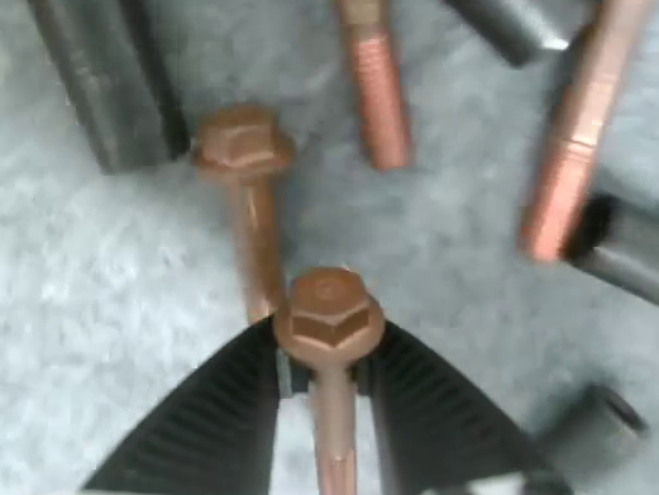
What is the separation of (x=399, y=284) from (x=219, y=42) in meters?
0.068

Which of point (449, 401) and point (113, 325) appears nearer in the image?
point (449, 401)

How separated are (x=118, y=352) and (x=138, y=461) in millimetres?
71

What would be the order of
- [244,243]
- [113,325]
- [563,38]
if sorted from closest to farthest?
[563,38], [244,243], [113,325]

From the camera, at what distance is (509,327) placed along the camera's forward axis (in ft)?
0.477

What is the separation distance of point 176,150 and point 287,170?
0.026 m

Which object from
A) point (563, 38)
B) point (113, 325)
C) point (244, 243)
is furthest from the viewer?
point (113, 325)

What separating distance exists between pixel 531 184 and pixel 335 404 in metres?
0.064

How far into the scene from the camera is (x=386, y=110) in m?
0.109

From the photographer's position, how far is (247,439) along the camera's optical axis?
0.092 meters

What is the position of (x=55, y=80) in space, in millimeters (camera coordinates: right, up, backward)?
(-54, 33, -115)

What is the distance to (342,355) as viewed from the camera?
3.97 inches

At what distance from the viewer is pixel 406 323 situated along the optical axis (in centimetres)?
14.5

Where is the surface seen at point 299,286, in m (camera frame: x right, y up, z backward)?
(-0.005, -0.007, -0.103)

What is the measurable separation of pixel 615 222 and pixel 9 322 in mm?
142

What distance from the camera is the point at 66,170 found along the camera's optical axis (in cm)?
12.4

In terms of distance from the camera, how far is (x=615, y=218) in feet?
0.381

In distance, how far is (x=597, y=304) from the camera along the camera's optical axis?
0.142 m

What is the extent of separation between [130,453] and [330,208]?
0.065m

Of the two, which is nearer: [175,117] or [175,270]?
[175,117]

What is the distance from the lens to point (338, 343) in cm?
9.9

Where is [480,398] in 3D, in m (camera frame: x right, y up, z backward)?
(0.025, -0.025, -0.095)

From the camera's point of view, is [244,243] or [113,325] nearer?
[244,243]
